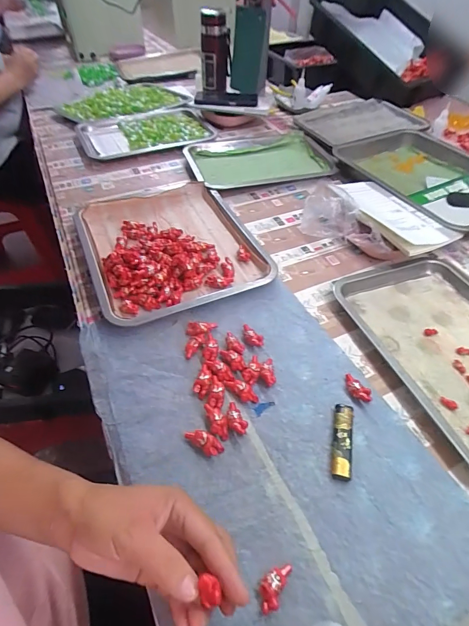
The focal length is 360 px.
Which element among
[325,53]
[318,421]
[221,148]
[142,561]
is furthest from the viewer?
[325,53]

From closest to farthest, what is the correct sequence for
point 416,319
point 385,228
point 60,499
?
point 60,499
point 416,319
point 385,228

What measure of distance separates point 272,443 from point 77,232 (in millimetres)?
477

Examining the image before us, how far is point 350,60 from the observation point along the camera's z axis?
986mm

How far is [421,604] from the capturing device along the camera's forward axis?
0.964 feet

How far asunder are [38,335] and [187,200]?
1.435ft

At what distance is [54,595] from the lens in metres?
0.34

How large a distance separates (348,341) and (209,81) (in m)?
0.94

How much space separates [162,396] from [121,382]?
55mm

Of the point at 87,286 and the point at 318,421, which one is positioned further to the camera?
the point at 87,286

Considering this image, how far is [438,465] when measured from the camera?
37.1cm

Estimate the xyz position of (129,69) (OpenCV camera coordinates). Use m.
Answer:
(-0.430, -1.000, 1.460)

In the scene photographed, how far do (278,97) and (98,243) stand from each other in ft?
2.50

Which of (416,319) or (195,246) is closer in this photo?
(416,319)

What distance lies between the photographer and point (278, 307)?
0.52 metres

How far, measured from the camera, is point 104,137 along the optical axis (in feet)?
2.96

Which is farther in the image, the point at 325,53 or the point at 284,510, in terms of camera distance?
the point at 325,53

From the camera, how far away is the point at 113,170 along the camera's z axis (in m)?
0.79

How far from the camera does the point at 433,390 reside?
0.43 metres

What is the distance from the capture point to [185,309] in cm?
49.0

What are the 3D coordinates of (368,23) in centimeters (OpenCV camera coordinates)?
(44.0, -95.2, 117.0)

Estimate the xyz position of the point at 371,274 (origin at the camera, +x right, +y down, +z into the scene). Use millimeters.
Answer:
(212, -60, 550)

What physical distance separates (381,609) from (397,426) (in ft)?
0.56
